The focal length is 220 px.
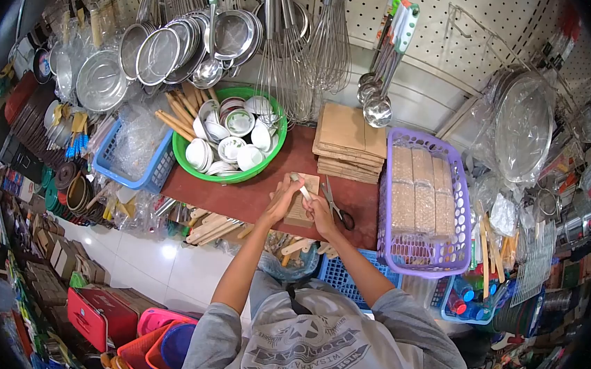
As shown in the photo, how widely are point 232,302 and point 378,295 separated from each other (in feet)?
1.014

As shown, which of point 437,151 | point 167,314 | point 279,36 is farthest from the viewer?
point 167,314

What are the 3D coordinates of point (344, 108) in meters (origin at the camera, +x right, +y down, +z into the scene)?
(0.152, -0.234, 0.626)

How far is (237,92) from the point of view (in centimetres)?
65.9

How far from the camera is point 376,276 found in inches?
16.86

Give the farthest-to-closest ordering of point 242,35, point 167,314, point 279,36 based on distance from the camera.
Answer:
point 167,314 → point 279,36 → point 242,35

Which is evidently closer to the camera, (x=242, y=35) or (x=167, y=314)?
(x=242, y=35)

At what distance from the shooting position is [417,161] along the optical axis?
62.9 centimetres

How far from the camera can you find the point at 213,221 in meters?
0.965

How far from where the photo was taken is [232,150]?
627 millimetres

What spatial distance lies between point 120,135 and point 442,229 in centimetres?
111.4

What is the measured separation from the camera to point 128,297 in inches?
38.15

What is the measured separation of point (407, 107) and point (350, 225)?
0.438 m

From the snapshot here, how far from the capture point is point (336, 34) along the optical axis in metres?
0.381

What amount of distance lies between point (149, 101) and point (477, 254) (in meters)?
1.348

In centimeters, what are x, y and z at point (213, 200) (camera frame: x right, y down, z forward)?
(-25.1, 5.1, 62.4)

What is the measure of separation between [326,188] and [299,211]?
160 mm

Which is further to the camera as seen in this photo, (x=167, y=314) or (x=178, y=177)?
(x=167, y=314)

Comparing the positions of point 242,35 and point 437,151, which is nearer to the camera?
point 242,35

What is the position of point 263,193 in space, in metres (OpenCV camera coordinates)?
(-0.094, 0.027, 0.637)

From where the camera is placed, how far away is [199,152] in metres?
0.560

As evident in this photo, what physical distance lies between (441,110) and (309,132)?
48.5cm

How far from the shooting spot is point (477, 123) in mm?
391
